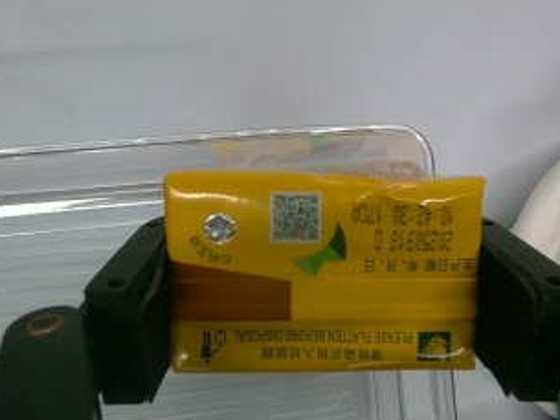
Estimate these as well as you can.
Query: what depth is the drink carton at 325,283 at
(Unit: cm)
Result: 8.0 centimetres
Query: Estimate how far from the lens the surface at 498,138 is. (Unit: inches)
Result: 8.3 inches
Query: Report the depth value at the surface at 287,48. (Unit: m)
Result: 0.196 metres
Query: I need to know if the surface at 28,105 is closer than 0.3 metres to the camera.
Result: yes
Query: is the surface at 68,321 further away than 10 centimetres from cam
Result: no
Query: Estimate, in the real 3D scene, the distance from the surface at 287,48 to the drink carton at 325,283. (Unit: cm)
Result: 15.0 centimetres
